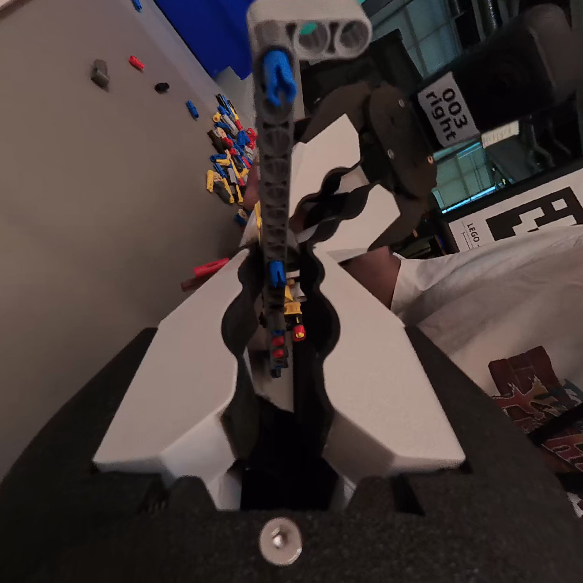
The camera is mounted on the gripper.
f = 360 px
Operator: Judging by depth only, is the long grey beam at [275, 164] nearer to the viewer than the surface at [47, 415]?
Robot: Yes.
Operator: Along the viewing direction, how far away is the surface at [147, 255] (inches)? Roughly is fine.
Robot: The depth of the surface at [147, 255] is 8in.
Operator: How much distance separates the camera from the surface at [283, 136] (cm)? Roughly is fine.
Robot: The distance from the camera to the surface at [283, 136] is 8cm.
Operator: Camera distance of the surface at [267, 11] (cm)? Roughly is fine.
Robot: The depth of the surface at [267, 11] is 7cm.
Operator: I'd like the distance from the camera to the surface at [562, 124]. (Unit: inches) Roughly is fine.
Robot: In this image, the depth of the surface at [562, 124] is roughly 187in.
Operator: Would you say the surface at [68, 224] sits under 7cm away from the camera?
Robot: No.
